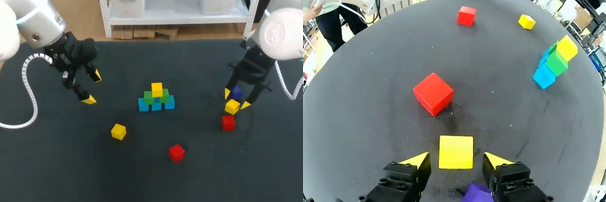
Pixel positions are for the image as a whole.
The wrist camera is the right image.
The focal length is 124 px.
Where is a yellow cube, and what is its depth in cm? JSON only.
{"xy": [456, 152], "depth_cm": 10.5}
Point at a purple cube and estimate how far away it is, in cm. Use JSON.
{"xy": [478, 200], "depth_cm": 9.2}
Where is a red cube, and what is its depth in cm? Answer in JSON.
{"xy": [433, 93], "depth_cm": 11.8}
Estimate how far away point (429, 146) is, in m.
0.131
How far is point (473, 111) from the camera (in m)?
0.150
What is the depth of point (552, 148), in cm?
14.9
